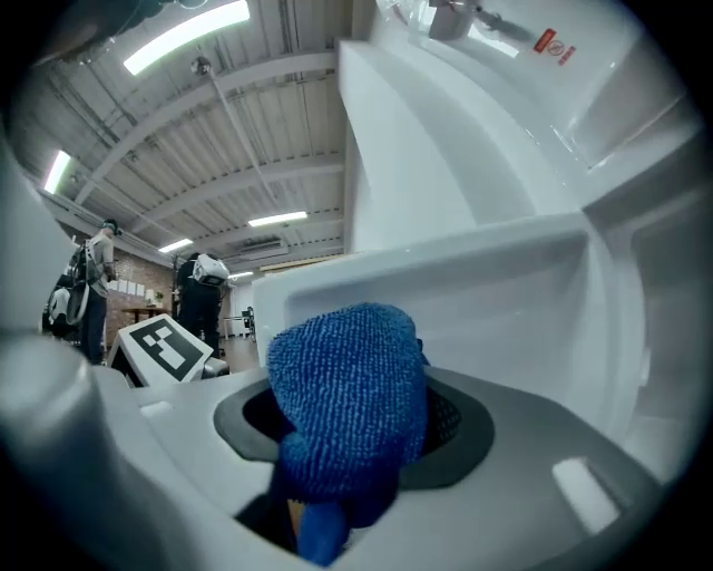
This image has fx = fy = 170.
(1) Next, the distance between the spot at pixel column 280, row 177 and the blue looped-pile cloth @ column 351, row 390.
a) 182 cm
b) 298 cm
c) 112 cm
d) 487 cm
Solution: b
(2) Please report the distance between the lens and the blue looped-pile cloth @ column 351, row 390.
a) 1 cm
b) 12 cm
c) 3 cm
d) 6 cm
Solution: d
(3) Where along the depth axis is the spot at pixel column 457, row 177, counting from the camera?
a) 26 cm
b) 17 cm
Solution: a
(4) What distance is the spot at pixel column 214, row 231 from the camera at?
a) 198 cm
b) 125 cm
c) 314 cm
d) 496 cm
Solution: c
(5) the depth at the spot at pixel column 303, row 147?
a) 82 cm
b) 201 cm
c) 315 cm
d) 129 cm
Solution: b
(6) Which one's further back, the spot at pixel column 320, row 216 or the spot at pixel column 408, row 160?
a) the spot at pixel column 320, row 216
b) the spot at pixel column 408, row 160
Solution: a
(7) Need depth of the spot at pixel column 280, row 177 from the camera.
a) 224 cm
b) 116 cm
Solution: a
